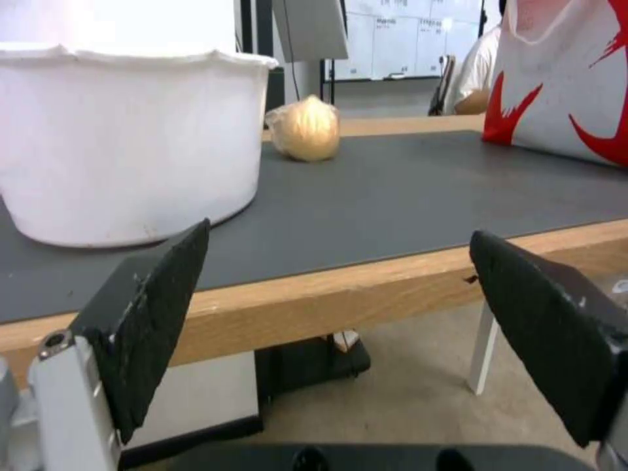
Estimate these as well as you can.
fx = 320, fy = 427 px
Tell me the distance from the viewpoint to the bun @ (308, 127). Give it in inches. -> 15.9 inches
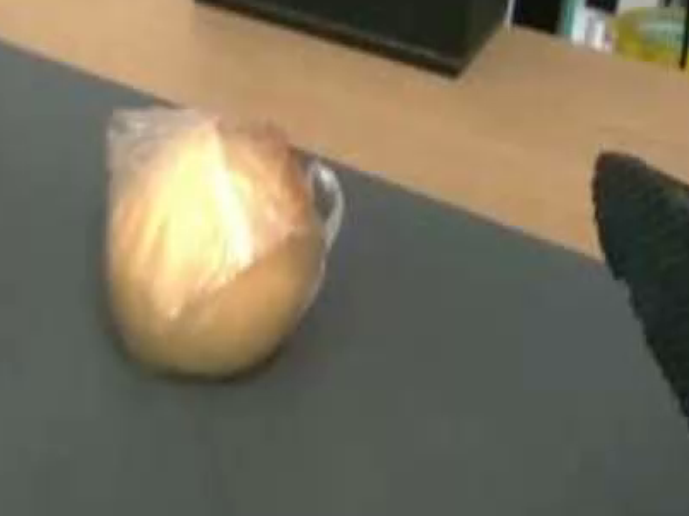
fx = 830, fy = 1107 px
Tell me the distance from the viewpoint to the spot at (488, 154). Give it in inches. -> 18.6 inches
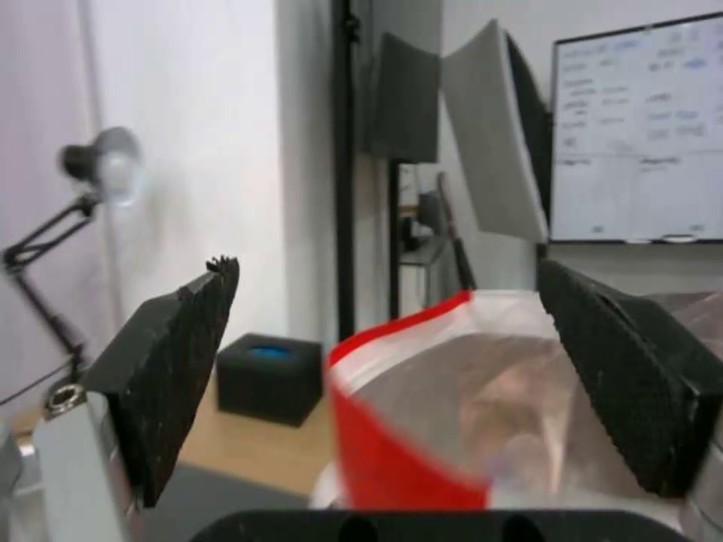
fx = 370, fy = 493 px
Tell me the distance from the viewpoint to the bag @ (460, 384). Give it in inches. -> 12.3 inches
